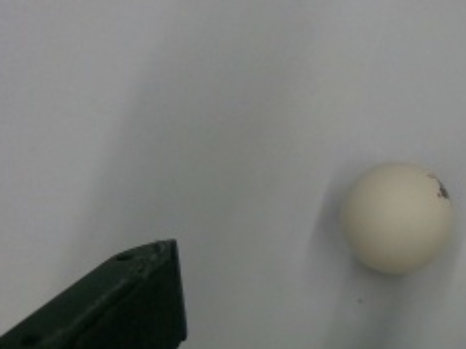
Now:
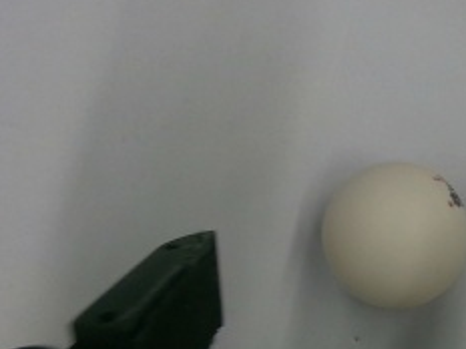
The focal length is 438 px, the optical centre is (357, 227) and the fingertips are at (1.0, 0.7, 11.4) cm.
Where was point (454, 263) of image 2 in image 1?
[438, 247]
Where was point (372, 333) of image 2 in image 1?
[374, 297]
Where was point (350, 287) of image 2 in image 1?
[357, 256]
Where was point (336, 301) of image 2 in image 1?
[346, 272]
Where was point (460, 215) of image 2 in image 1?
[447, 206]
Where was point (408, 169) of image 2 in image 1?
[406, 168]
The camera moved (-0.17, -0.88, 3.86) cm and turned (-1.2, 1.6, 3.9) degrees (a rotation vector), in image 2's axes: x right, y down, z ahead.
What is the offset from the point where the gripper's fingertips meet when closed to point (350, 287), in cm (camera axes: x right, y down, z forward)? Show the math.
In image 1: (357, 256)
Lens distortion: small
With the camera's turn undone = (357, 256) rotated by (1.2, -1.6, -3.9) degrees = (346, 247)
Shift in y = 247 − 287 = -40 px
Pixels from centre = 247 − 227 = 20 px
Depth = (focal length × move down − pixels from centre × move ahead) / shift = (438 × (-0.88) − 20 × 3.86) / (-40) = (-385.44 − 77.2) / (-40) = -462.64 / (-40) = 11.6 cm
Right of the camera = (x − centre x) × depth / focal length = (350 − 357) × 11.6 / 438 = -0.2 cm
Down from the camera = (y − centre y) × depth / focal length = (287 − 227) × 11.6 / 438 = 1.6 cm
Offset = (right, down, depth) − fingertips = (-0.2, 1.6, 11.6) − (1.0, 0.7, 11.4) = (-1.2, 0.9, 0.2) cm
Between the fingers? yes
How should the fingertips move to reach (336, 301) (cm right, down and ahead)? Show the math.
In image 1: (346, 272)
Lens distortion: small
With the camera's turn undone = (346, 272) rotated by (1.2, -1.6, -3.9) degrees = (337, 264)
Shift in y = 264 − 301 = -37 px
Pixels from centre = 264 − 227 = 37 px
Depth = (focal length × move down − pixels from centre × move ahead) / shift = (438 × (-0.88) − 37 × 3.86) / (-37) = (-385.44 − 142.82) / (-37) = -528.26 / (-37) = 14.3 cm
Right of the camera = (x − centre x) × depth / focal length = (336 − 357) × 14.3 / 438 = -0.7 cm
Down from the camera = (y − centre y) × depth / focal length = (301 − 227) × 14.3 / 438 = 2.4 cm
Offset = (right, down, depth) − fingertips = (-0.7, 2.4, 14.3) − (1.0, 0.7, 11.4) = (-1.7, 1.7, 2.9) cm
Between the fingers? no
